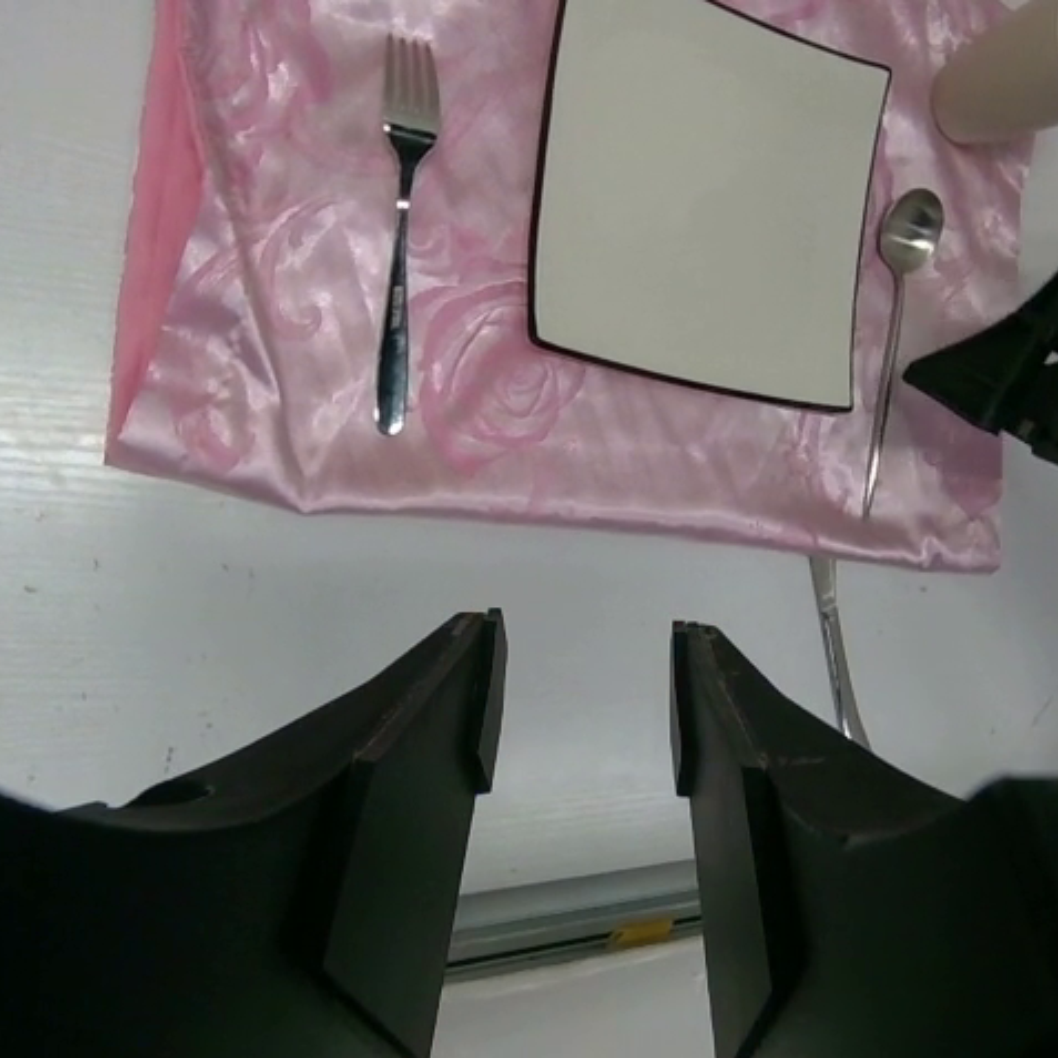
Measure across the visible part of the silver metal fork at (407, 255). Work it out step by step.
Real span: about 18.2 cm
Edges: (404, 420), (413, 41)
Apparent span = sqrt((413 - 404)^2 + (420 - 41)^2) = 379 px
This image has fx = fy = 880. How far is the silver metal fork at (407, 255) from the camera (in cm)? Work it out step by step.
Depth = focal length * real span / apparent span = 880 * 18.2 / 379 = 42.3 cm
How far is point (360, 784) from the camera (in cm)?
8.1
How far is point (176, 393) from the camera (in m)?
0.37
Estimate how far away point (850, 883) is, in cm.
4.9
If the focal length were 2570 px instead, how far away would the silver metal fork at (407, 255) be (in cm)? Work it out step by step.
Depth = focal length * real span / apparent span = 2570 * 18.2 / 379 = 123.4 cm
